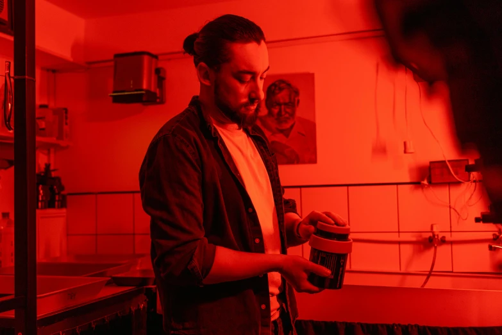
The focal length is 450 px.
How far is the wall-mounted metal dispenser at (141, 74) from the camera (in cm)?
214.5
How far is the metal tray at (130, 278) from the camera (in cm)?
162.1
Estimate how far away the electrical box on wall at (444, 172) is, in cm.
185.6
